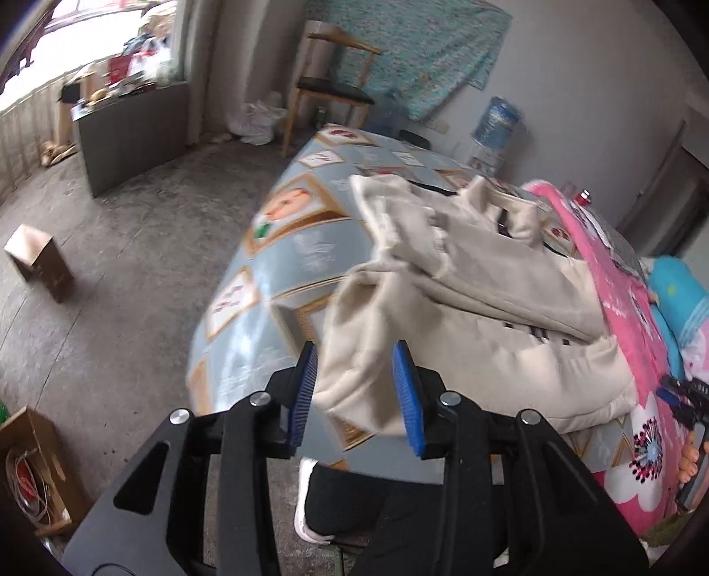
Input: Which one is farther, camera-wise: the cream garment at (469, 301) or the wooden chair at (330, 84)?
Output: The wooden chair
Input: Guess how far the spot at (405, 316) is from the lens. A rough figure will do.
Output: ~23 cm
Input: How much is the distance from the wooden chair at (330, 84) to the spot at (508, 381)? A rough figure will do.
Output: ~154 cm
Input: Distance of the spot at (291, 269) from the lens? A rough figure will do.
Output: ~25 cm
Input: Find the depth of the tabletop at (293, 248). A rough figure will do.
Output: ~27 cm
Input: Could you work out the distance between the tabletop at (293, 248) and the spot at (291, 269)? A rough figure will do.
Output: ~3 cm
